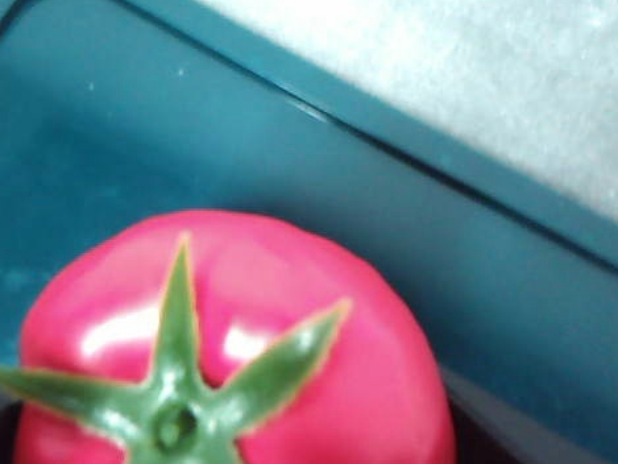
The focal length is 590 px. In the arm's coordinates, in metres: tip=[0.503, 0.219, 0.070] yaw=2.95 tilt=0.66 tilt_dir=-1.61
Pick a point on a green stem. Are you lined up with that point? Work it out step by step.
Green stem: at (175, 421)
Going straight down, the gripper lands at: (236, 379)
Error right in the picture ≈ -0.003 m
Error up in the picture ≈ -0.008 m
Picture right, in the arm's axes = (cos(yaw), sin(yaw)) = (cos(2.95), sin(2.95)) = (-0.982, 0.190)
Picture up, in the arm's axes = (-sin(yaw), cos(yaw)) = (-0.190, -0.982)
Move = error right * picture right + error up * picture up = -0.003 * (-0.982, 0.190) + (-0.008) * (-0.190, -0.982) = (0.004, 0.007) m
New position = tip + move = (0.503, 0.219) + (0.004, 0.007) = (0.507, 0.226) m
Distance to move = sqrt(0.004^2 + 0.007^2) = 0.008 m
Lined up (within 0.02 m)? 0.008 < 0.02, so yes
